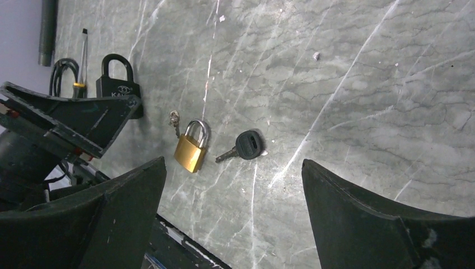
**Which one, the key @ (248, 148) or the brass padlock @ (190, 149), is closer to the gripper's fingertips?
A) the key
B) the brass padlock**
A) the key

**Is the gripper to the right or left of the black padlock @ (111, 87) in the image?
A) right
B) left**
A) right

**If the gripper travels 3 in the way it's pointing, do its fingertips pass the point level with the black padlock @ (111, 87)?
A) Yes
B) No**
B) No

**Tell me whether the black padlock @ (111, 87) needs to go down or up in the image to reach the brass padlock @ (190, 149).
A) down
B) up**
A) down

